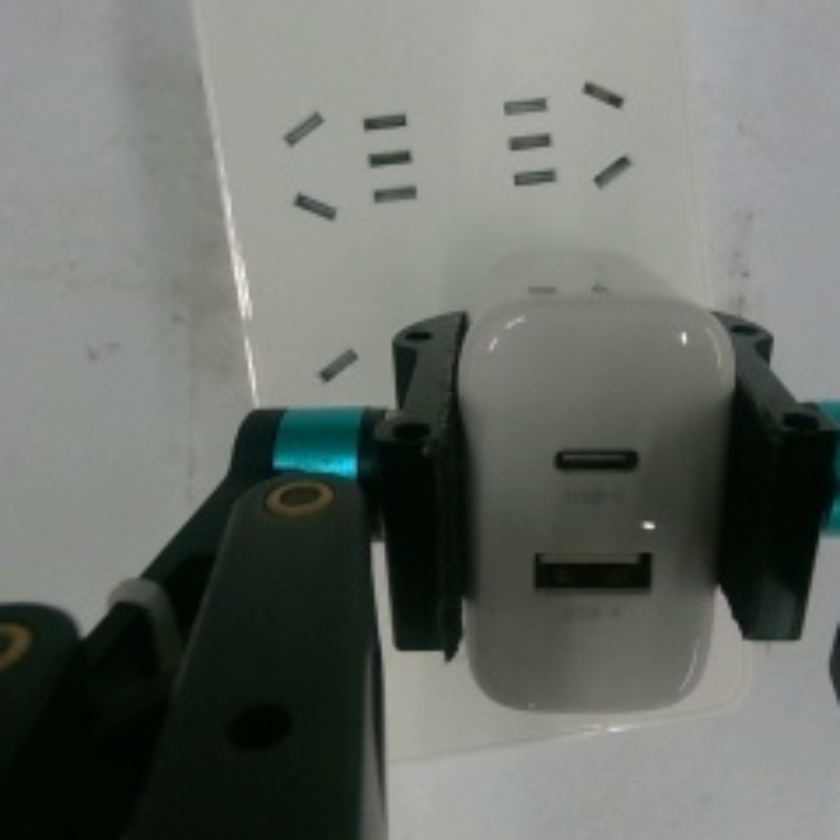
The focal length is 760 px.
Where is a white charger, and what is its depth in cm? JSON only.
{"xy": [600, 365], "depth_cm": 8.2}
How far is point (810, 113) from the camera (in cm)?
17.0
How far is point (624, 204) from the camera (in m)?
0.139
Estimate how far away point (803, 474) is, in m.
0.076
